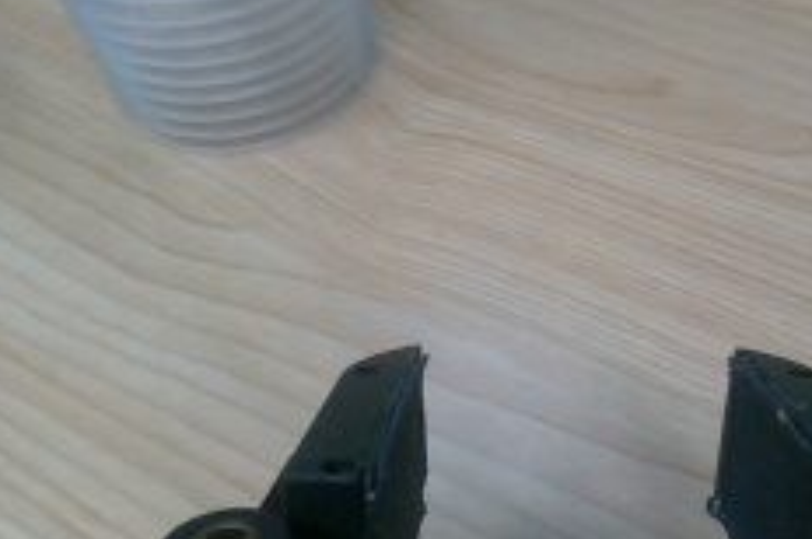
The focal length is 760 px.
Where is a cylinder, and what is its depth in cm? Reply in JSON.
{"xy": [222, 47], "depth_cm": 16.7}
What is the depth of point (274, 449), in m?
0.145
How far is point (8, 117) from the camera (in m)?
0.199
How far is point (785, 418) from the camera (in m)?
0.084
